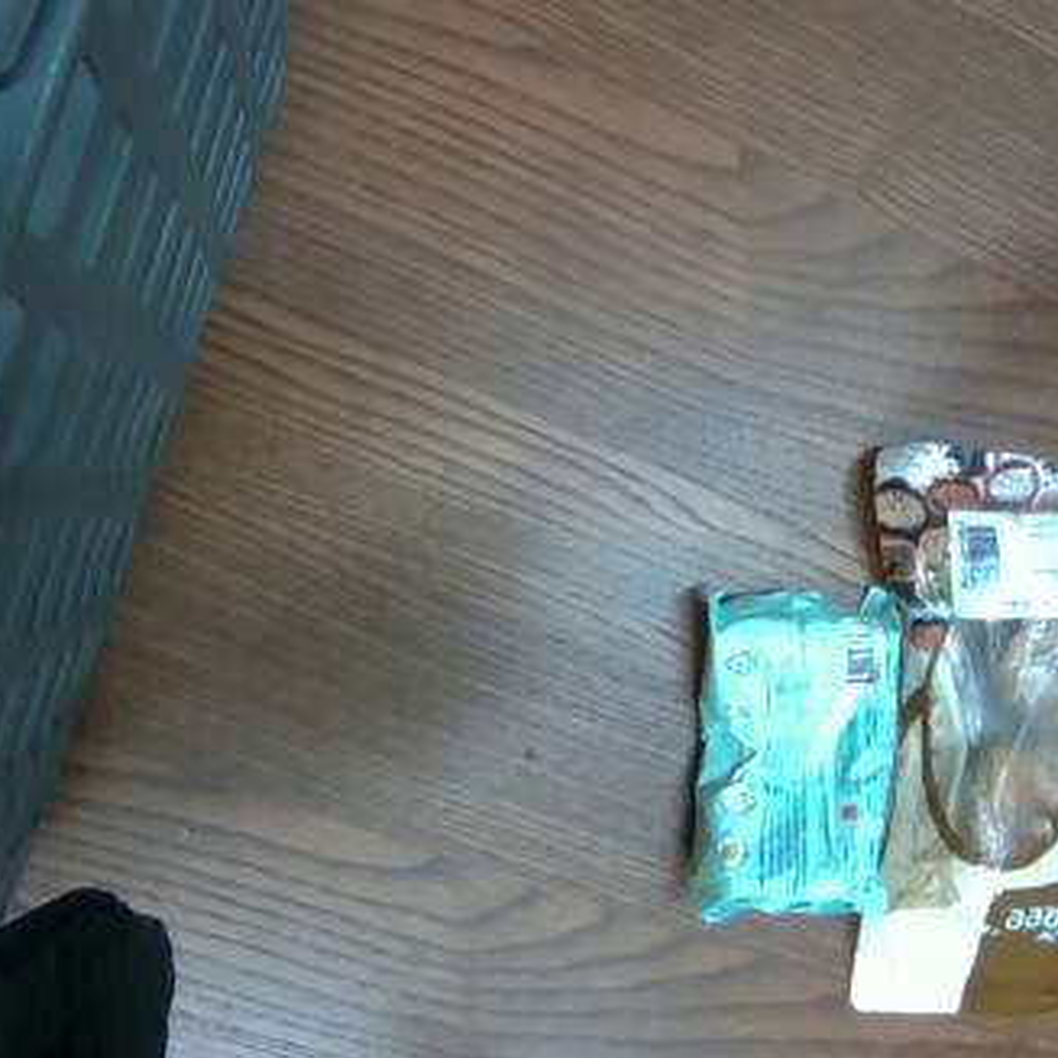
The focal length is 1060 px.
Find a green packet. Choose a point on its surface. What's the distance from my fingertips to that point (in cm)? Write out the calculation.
Where the fingertips would meet: pixel (643, 958), depth ≈ 9.5 cm
Green packet: pixel (804, 651), depth ≈ 38.1 cm
Ahead = object depth − fingertip depth = 38.1 − 9.5 = 28.6 cm
Right of the fingertips ≈ 5.5 cm
Down from the fingertips ≈ -1.0 cm
Straight-line distance = √(ahead² + right² + down²) = √(28.6² + 5.5² + (-1.0)²) = 29.1 cm
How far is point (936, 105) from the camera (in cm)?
40.5
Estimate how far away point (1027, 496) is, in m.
0.390
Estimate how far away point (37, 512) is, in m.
0.204
